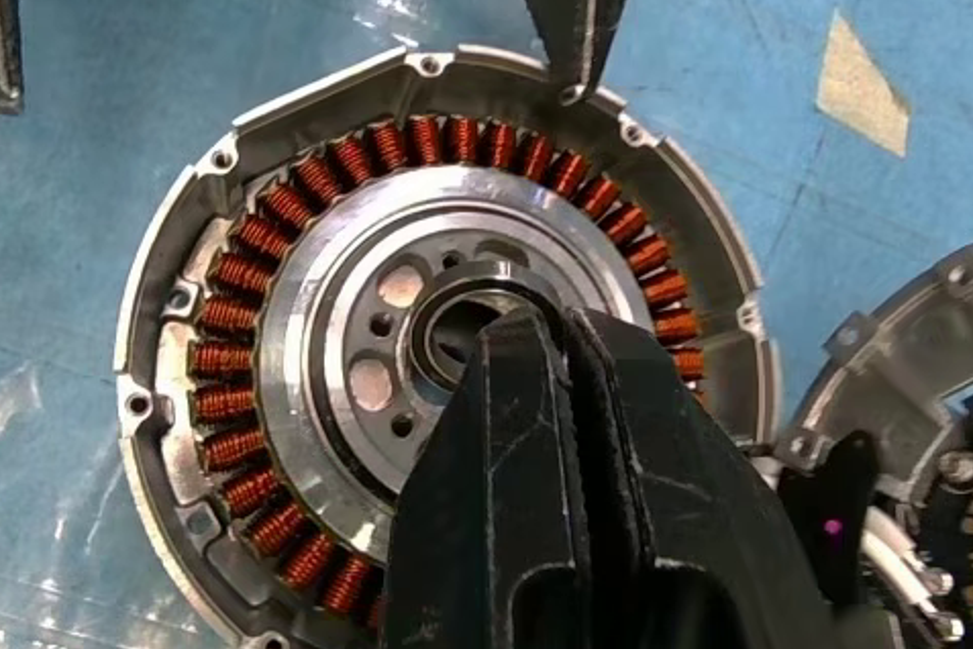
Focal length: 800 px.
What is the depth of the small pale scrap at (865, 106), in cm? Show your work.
Actual span: about 3.0 cm
Opposite edges: (824, 52), (903, 156)
Apparent span = sqrt((903 - 824)^2 + (156 - 52)^2) = 131 px
Distance from the camera = focal length * actual span / apparent span = 800 * 3.0 / 131 = 18.3 cm
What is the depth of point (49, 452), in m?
0.13
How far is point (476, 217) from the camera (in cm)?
11.8
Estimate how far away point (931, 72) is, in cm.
18.9
